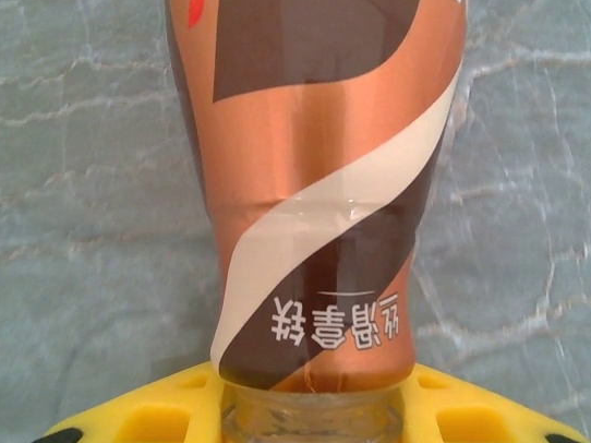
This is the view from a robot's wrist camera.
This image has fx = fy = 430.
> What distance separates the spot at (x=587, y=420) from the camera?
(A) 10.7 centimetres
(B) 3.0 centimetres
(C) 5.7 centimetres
A
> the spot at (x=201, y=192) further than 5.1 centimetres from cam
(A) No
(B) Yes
B
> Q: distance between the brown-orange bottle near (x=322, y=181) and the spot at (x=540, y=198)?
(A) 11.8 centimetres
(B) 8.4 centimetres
B
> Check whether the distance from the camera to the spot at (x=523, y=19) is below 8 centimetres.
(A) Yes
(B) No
B
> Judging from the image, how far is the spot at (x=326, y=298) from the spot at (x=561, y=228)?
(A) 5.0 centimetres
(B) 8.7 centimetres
B
